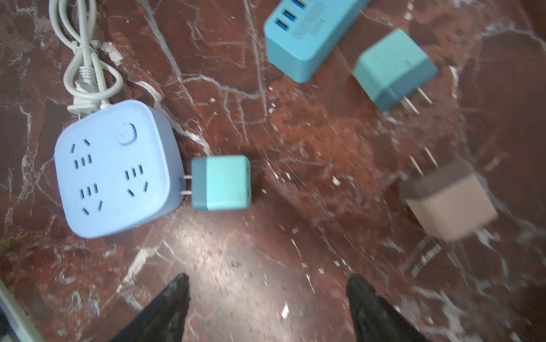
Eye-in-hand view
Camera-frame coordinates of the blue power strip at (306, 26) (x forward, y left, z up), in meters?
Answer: [0.156, -0.033, 0.110]
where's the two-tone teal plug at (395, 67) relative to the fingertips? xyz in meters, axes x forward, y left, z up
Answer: [0.056, -0.102, 0.127]
